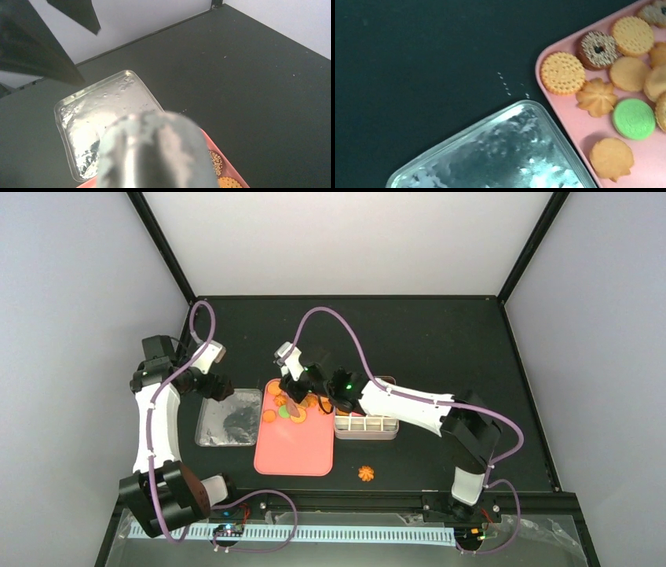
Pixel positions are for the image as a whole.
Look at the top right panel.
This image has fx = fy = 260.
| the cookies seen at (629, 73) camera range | 0.279 m |
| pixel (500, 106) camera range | 0.285 m |
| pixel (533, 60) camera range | 0.297 m |
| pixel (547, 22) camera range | 0.309 m |
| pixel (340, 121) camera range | 0.285 m |
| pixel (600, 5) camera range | 0.313 m |
